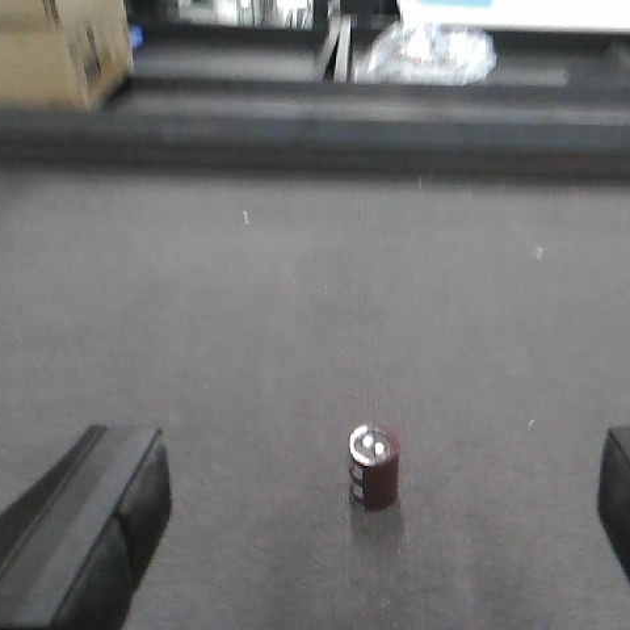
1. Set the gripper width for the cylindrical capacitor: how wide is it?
~3.0 centimetres
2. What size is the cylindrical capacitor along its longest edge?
~5.2 centimetres
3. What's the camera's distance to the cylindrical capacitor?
~38.5 centimetres
